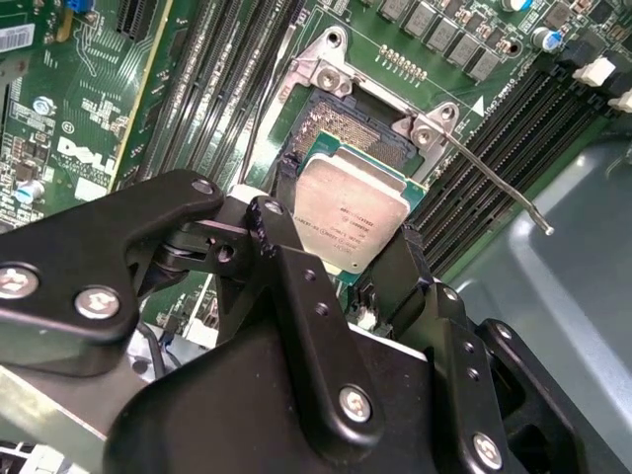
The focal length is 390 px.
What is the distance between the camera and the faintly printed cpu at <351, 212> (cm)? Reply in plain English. From the lens, the faintly printed cpu at <351, 212> is about 14.3 centimeters away.
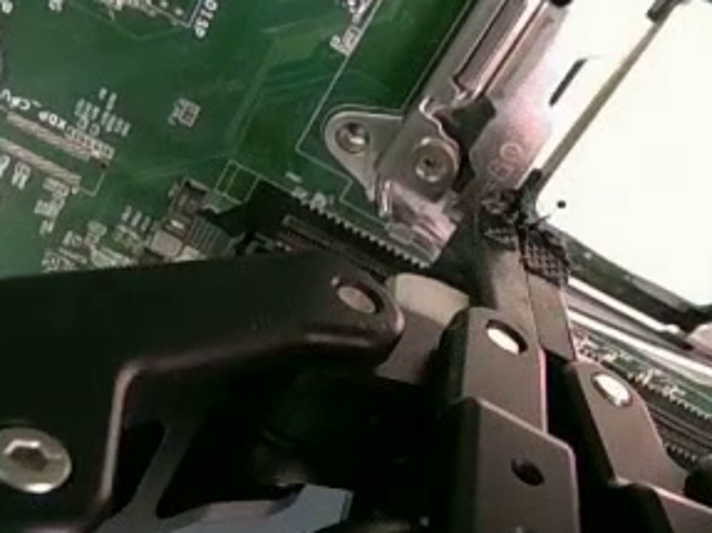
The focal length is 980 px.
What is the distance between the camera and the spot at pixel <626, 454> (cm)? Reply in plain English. From the lens, the spot at pixel <626, 454> is about 10.9 centimeters away.
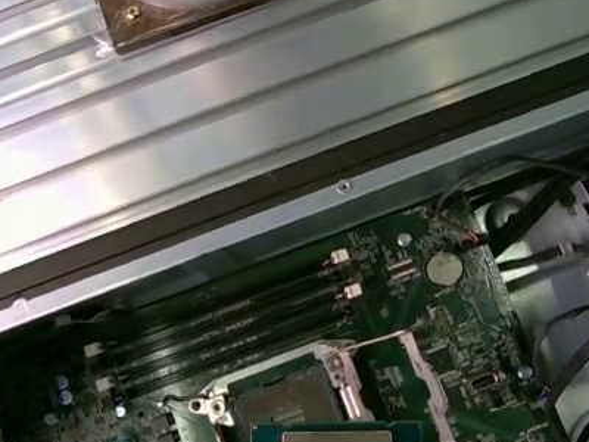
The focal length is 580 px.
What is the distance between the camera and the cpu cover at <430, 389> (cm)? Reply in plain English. From the lens, the cpu cover at <430, 389> is about 31.9 centimeters away.
